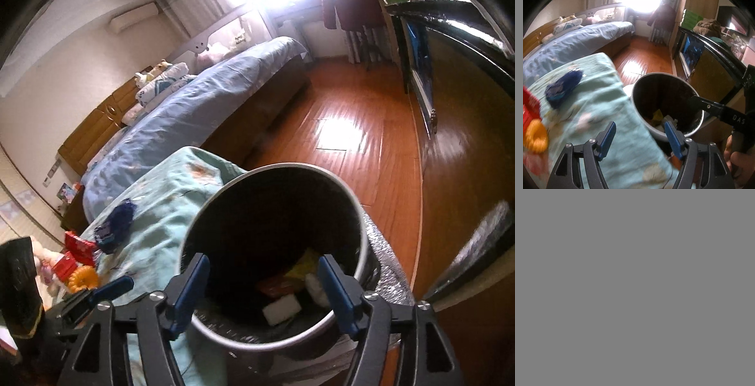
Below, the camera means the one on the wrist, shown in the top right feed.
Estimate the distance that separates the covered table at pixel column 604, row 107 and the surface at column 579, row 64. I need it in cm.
Just about 20.2 centimeters.
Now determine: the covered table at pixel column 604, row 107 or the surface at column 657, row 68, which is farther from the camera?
My answer is the surface at column 657, row 68.
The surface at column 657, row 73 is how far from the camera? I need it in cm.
About 26.3 centimeters.
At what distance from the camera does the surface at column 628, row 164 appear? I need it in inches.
It's about 4.0 inches away.
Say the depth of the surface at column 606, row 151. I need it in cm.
Roughly 7.5 centimeters from the viewpoint.
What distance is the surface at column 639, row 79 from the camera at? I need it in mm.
I'd estimate 233 millimeters.
